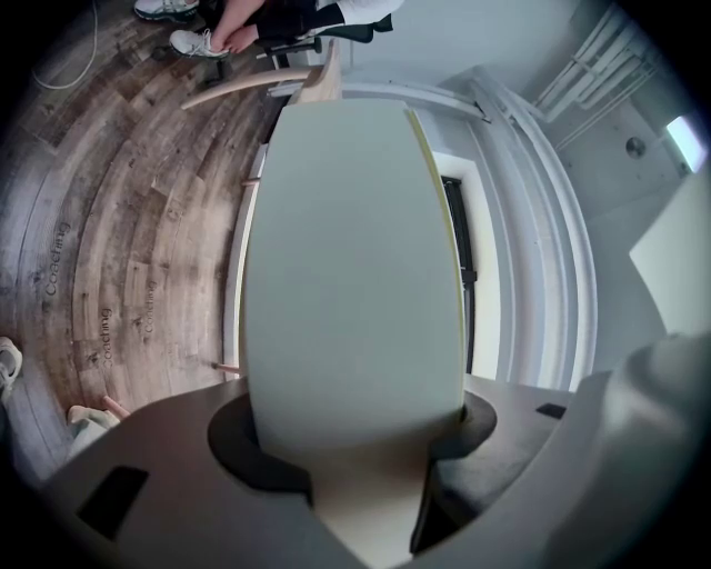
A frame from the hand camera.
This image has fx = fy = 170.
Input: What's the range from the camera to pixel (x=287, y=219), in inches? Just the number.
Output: 2.5
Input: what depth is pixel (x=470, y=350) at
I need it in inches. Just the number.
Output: 46.0
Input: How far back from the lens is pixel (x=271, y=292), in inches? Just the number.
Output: 2.5
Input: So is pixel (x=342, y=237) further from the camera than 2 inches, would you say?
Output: Yes.
